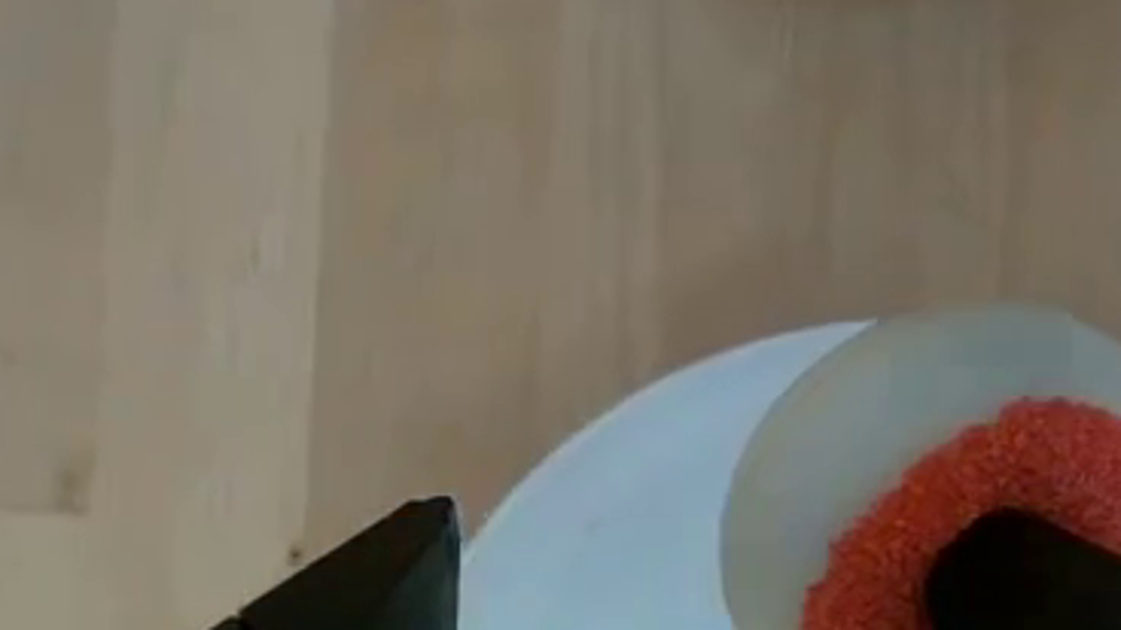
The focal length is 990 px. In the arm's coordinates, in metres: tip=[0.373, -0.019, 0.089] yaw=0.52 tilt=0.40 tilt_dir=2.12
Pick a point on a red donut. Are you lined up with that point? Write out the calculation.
Red donut: at (909, 543)
Where the gripper would land: (651, 462)
Offset right in the image ≈ 0.023 m
Offset up in the image ≈ -0.002 m
Image right, in the arm's axes = (cos(yaw), sin(yaw)) = (cos(0.52), sin(0.52)) = (0.868, 0.497)
Image up, in the arm's axes = (-sin(yaw), cos(yaw)) = (-0.497, 0.868)
Move = offset right · image right + offset up · image up = 0.023 · (0.868, 0.497) + (-0.002) · (-0.497, 0.868) = (0.021, 0.010) m
Target = tip + move = (0.373, -0.019) + (0.021, 0.010) = (0.394, -0.009) m
Length of the move = √(0.021² + 0.010²) = 0.023 m
Lined up (within 0.02 m)? 0.023 ≥ 0.02, so no
